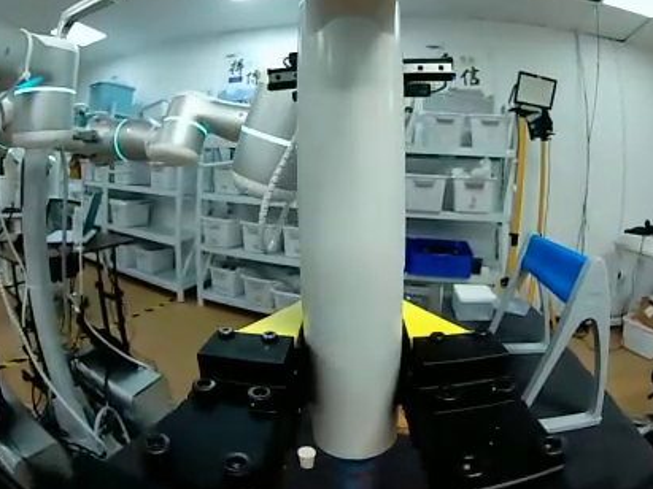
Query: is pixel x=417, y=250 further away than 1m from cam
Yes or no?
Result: yes
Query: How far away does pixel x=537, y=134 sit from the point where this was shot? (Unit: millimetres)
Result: 1898mm
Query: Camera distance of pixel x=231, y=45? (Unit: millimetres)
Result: 2883mm
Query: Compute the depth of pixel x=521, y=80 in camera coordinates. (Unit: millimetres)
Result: 1507mm
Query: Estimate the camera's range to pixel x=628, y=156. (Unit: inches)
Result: 78.5in
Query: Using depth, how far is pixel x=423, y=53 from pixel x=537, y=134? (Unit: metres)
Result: 1.199m
